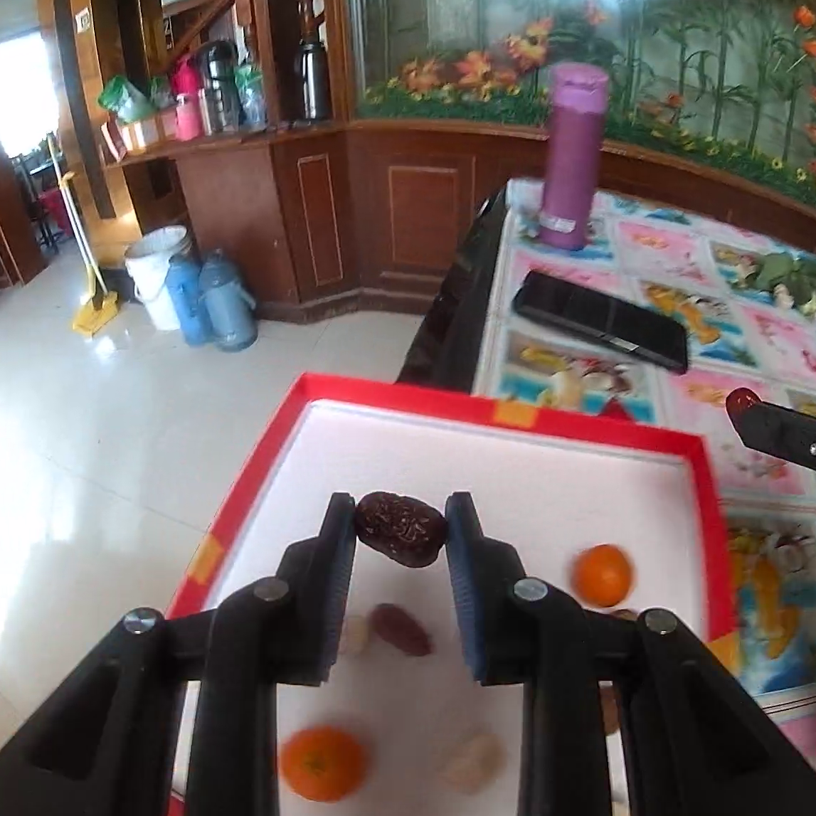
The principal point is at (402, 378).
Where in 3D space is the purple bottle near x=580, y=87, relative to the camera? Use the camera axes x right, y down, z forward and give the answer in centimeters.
(18.5, -31.0, 33.5)
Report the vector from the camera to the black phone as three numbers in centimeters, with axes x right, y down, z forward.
(16.8, -6.9, 35.7)
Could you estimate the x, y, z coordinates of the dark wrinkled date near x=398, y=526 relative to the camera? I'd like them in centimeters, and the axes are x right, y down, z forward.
(0.0, 3.6, 11.6)
